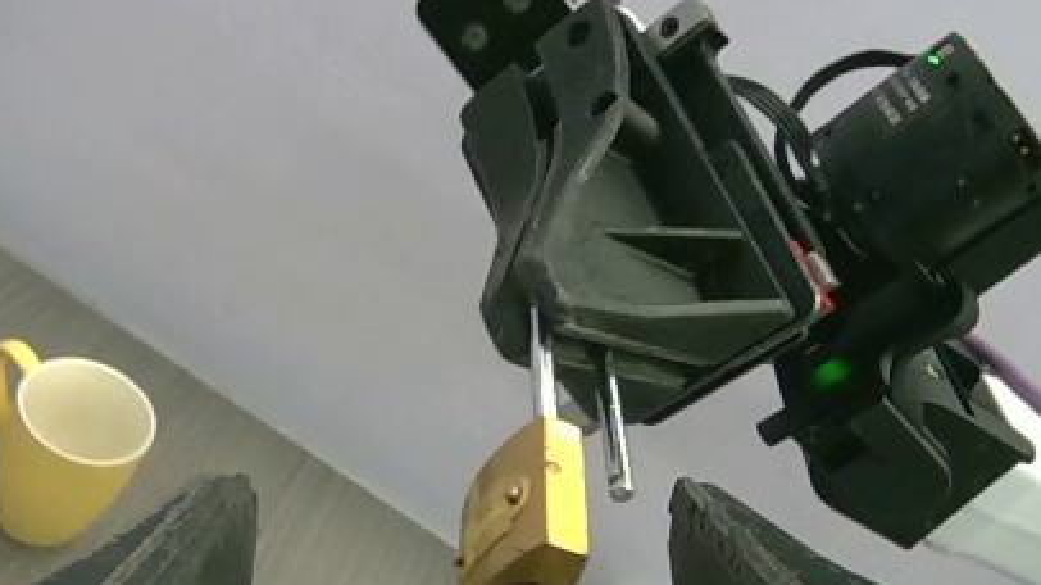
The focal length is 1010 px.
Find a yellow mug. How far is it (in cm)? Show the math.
Position in the image: (75, 434)
Opposite edges: (66, 356), (77, 533)
Span in pixels = sqrt((77 - 66)**2 + (533 - 356)**2) = 177 px
Actual span ~ 10.9 cm
Distance = focal length * actual span / span in pixels = 1010 * 10.9 / 177 = 62.2 cm
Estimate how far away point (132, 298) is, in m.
0.841
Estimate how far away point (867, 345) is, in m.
0.319
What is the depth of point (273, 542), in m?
0.741
